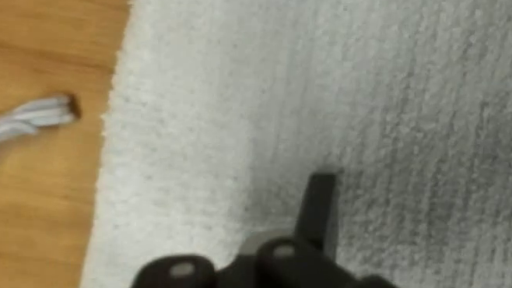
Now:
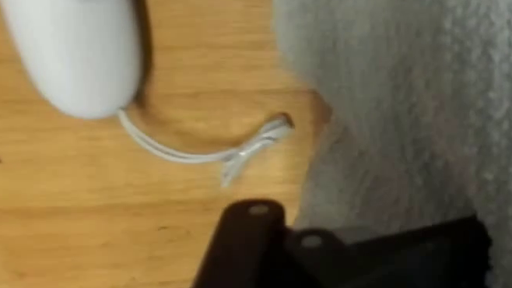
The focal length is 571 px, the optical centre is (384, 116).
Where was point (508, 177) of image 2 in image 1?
moved
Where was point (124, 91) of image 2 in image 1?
out of view
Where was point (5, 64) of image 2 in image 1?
out of view
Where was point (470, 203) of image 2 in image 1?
moved
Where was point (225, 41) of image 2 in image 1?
out of view
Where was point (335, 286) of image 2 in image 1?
on the gripper
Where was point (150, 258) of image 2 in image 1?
out of view
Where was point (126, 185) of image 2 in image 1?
out of view
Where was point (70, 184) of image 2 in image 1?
out of view
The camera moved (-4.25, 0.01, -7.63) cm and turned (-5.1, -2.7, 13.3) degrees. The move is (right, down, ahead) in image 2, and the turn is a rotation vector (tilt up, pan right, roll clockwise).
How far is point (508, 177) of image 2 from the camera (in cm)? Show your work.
Same point in image 1: it moved, so can't triangulate
Depth by eye ≈ 12.0 cm
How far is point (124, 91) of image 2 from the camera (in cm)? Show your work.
Same point in image 1: out of view, so can't triangulate
Depth by eye ≈ 22.4 cm
